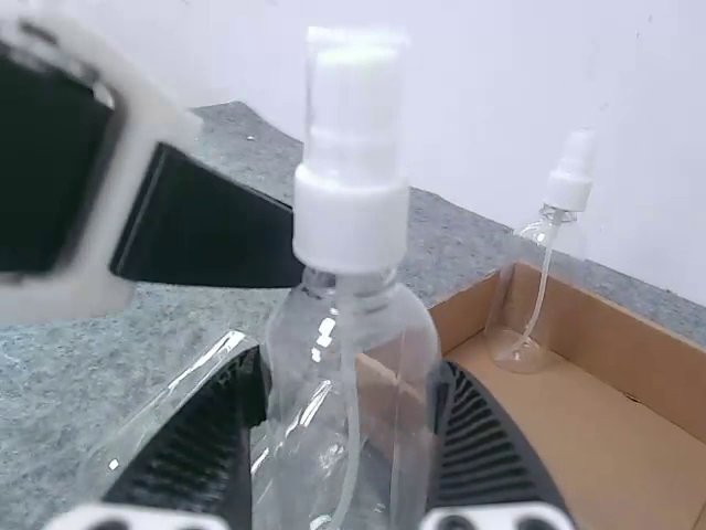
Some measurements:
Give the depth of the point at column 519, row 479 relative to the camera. About 8.5 cm from the camera.
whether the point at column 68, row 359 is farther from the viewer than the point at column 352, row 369 yes
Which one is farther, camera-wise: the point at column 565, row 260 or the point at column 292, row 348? The farther one is the point at column 565, row 260.
